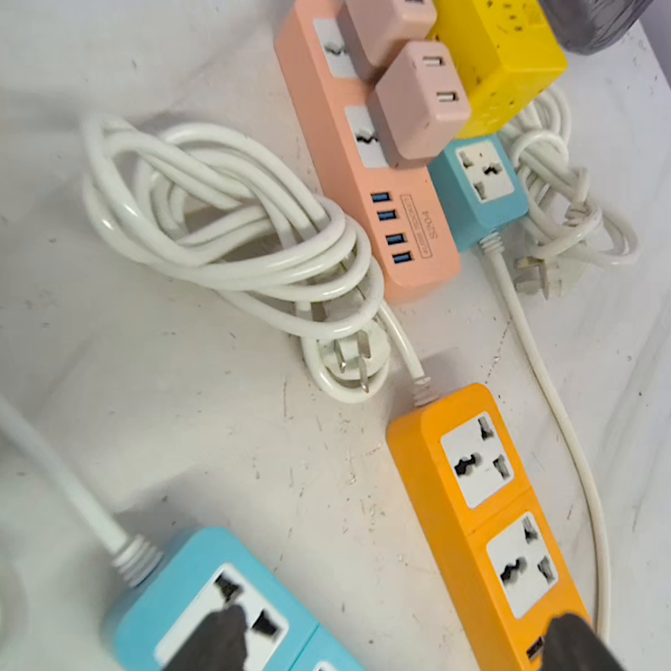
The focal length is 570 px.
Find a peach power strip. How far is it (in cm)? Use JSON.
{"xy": [390, 196], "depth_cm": 29.5}
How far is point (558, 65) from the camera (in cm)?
30.9
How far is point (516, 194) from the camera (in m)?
0.348
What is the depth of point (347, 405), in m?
0.278
